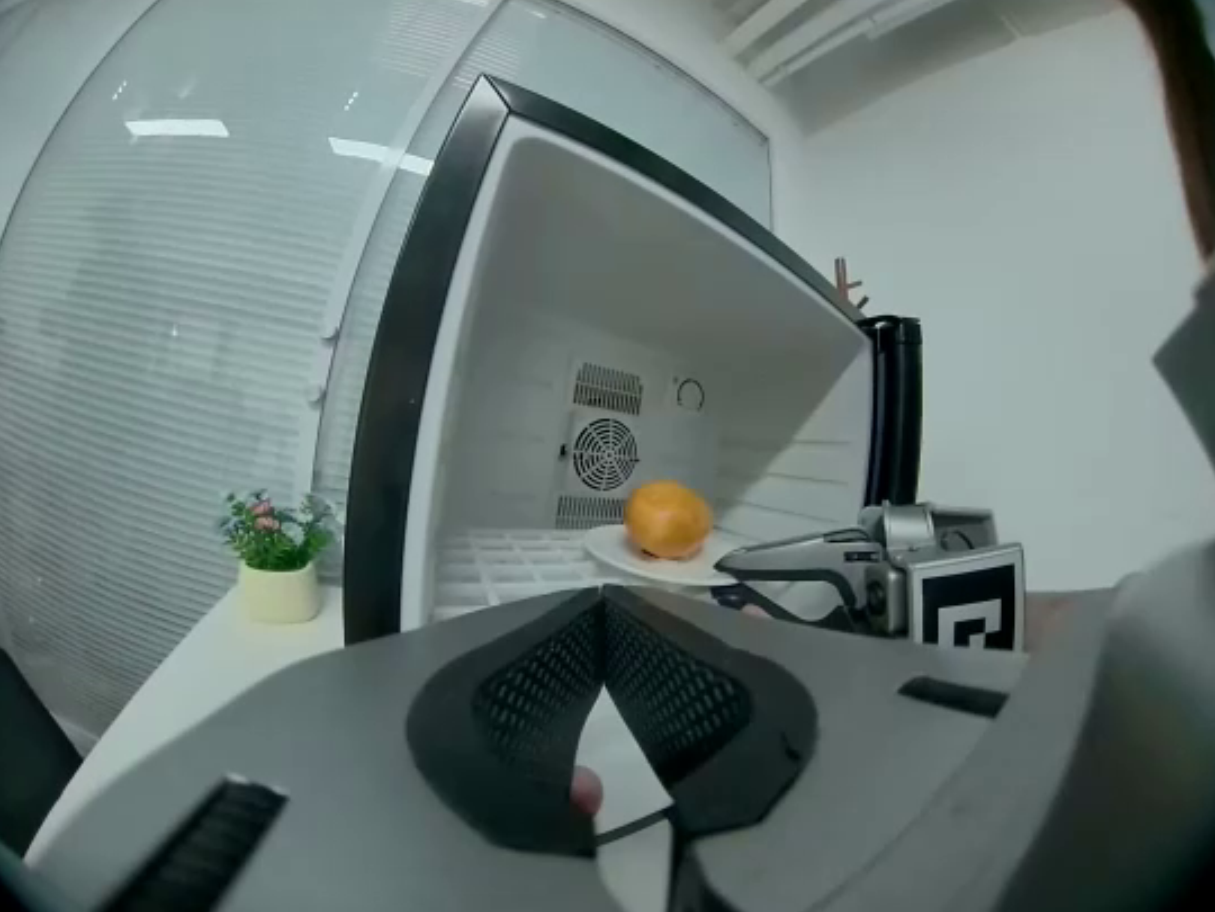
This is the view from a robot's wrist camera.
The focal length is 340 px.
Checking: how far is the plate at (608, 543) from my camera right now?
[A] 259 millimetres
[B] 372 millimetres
A

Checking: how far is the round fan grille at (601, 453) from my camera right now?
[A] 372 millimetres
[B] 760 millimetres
A

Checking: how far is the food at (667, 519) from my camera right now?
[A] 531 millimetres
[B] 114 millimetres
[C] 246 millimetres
C

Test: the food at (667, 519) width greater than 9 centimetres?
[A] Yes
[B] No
B

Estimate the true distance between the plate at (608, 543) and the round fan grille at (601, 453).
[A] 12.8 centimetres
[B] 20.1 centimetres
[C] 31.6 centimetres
A

